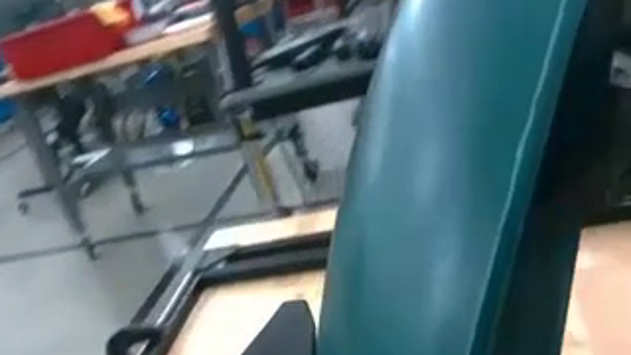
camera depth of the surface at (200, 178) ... 4.0 metres
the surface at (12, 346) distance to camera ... 2.6 metres
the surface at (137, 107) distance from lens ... 3.7 metres
